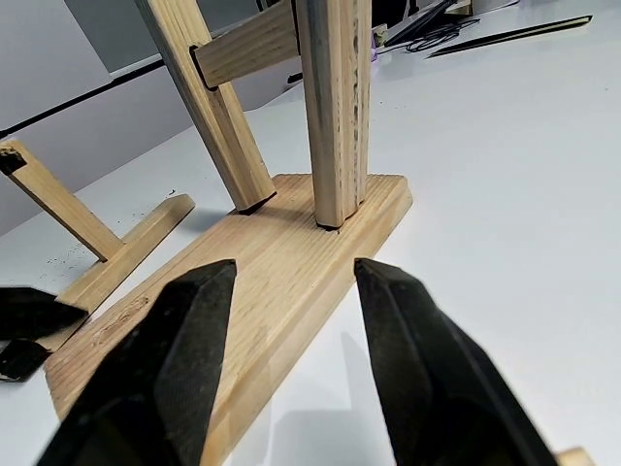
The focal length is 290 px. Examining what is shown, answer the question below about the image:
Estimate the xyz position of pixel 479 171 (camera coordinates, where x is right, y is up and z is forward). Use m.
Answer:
(0.124, 0.056, 0.209)

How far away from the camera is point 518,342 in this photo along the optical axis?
115mm

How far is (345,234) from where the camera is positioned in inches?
6.95

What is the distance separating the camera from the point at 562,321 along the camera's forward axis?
0.114 metres

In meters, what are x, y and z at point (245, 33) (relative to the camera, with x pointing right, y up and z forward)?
(-0.033, 0.121, 0.165)

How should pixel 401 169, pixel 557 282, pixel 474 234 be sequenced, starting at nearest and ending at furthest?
1. pixel 557 282
2. pixel 474 234
3. pixel 401 169

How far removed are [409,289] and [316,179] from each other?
11.3cm

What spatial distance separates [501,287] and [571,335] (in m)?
0.031

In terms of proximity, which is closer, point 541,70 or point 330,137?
point 330,137

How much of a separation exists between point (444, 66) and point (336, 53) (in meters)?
0.421

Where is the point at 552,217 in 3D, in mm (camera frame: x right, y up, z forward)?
(130, 17, 154)

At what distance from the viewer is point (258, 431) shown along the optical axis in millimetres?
125

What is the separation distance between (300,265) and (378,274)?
0.091 m

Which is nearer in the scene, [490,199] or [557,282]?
[557,282]

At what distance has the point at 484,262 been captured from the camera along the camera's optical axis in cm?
14.9

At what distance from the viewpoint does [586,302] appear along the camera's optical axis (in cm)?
11.6

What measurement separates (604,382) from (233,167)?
0.229m

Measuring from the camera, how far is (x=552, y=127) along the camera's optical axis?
217 millimetres

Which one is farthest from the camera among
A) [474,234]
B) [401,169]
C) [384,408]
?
[401,169]

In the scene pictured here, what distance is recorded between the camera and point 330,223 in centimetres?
18.3

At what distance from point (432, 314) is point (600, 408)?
77mm

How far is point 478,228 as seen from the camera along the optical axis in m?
0.168

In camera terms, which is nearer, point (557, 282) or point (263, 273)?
point (557, 282)
